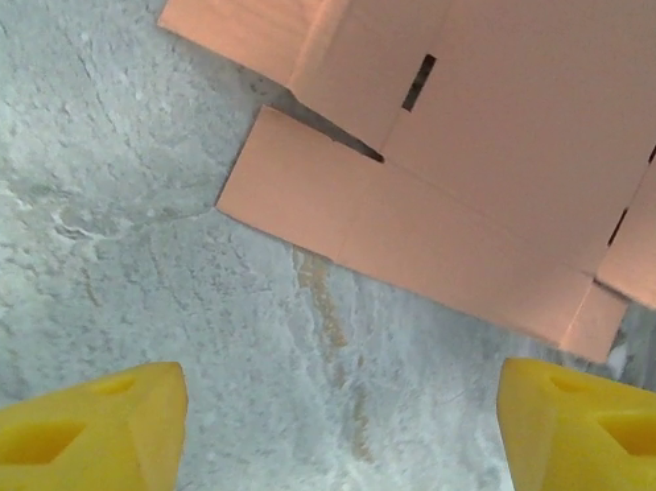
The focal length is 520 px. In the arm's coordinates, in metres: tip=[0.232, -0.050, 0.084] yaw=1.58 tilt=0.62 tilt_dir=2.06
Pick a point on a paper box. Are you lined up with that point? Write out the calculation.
Paper box: at (503, 34)
Where the gripper would land if lowered vertically: (208, 274)
Gap right in the image ≈ 0.114 m
Gap up in the image ≈ 0.075 m
Image right, in the arm's axes = (cos(yaw), sin(yaw)) = (cos(1.58), sin(1.58)) = (-0.009, 1.000)
Image up, in the arm's axes = (-sin(yaw), cos(yaw)) = (-1.000, -0.009)
Move = gap right × image right + gap up × image up = 0.114 × (-0.009, 1.000) + 0.075 × (-1.000, -0.009) = (-0.076, 0.113) m
Goal = tip + move = (0.232, -0.050) + (-0.076, 0.113) = (0.156, 0.063) m
Length of the move = √((-0.076)² + 0.113²) = 0.136 m
Lined up (within 0.02 m)? 0.136 ≥ 0.02, so no
